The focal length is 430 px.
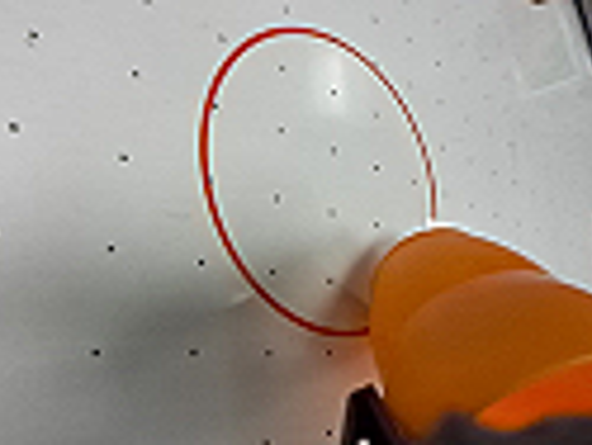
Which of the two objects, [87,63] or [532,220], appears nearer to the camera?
[87,63]

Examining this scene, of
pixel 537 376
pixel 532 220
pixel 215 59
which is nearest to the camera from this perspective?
pixel 537 376

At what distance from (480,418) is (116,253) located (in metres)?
0.09

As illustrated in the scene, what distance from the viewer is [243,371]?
127mm

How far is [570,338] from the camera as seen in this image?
0.08 meters

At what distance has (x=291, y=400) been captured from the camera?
0.14 metres

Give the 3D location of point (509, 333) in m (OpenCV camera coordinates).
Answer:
(0.042, 0.022, 0.084)

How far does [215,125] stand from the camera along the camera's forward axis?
5.36 inches

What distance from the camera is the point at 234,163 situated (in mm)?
138

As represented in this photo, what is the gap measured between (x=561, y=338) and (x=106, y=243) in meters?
0.10

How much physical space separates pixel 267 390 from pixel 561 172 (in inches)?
11.09

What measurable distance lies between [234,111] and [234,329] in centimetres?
7.0

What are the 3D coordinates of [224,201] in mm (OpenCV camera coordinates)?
(-22, -7, 134)

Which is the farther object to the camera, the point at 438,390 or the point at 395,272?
the point at 395,272

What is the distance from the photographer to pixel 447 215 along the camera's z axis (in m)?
0.21

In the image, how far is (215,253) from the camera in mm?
128

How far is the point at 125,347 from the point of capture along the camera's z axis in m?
0.11

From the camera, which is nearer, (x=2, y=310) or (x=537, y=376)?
(x=537, y=376)

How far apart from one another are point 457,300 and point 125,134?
97 mm

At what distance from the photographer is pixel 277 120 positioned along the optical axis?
152mm

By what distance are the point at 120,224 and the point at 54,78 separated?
0.04 metres

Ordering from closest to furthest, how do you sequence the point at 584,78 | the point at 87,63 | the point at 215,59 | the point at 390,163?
the point at 87,63 → the point at 215,59 → the point at 390,163 → the point at 584,78

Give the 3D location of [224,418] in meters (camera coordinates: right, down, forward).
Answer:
(-0.020, 0.055, 0.121)
